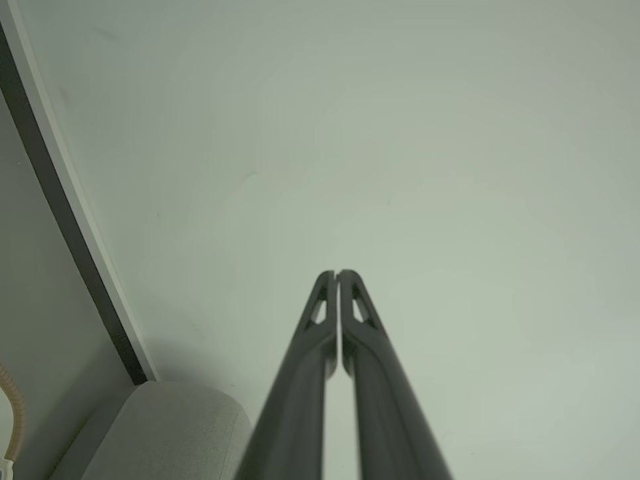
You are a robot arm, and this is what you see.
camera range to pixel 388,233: 60.9 centimetres
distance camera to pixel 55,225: 61.2 centimetres
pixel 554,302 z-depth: 65.2 centimetres
